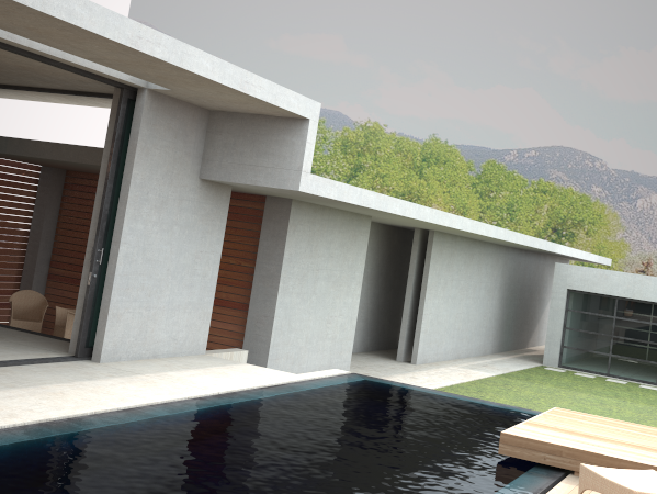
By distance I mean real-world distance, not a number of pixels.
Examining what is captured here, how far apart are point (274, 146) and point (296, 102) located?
80 centimetres

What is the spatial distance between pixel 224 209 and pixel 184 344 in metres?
1.90

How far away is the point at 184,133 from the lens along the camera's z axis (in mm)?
12389

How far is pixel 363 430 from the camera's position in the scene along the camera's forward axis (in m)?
9.83

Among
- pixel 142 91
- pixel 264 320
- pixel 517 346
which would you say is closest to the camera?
pixel 142 91

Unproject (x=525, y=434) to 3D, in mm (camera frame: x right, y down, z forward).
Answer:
(1898, 1782, 9493)

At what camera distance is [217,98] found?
11.5 m

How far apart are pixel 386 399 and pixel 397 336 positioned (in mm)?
12687

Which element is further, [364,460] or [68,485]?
[364,460]

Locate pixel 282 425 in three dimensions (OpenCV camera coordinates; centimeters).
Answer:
(-44, 169, 951)

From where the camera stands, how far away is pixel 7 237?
17213 millimetres

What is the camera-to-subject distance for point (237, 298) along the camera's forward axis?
15928mm

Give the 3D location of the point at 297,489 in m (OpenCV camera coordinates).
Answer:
(-0.22, 1.74, 7.27)

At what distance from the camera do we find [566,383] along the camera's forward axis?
22.7m

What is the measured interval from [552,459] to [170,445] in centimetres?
356

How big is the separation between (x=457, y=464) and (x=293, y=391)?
318 cm

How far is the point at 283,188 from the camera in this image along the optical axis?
1230cm

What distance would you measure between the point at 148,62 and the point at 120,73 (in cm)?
167

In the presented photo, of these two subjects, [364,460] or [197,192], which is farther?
[197,192]

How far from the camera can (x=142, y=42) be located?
29.3ft

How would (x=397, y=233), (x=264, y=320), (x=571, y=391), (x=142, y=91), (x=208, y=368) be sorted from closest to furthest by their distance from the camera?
(x=142, y=91)
(x=208, y=368)
(x=264, y=320)
(x=571, y=391)
(x=397, y=233)

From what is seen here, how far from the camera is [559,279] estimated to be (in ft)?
86.6

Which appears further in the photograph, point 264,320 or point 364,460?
point 264,320
